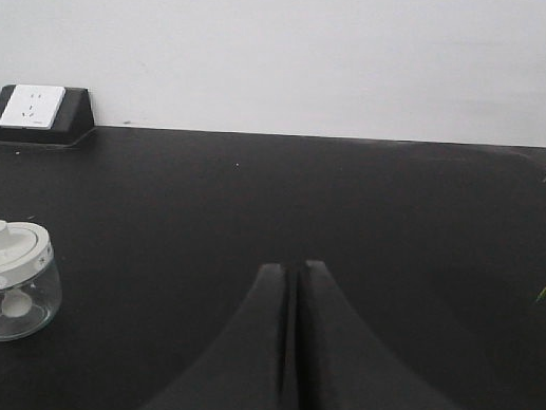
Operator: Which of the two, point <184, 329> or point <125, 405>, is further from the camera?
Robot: Point <184, 329>.
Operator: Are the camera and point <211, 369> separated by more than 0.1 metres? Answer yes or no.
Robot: No.
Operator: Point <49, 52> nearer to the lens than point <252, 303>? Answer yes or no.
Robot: No.
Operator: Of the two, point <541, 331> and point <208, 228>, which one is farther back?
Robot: Point <208, 228>.
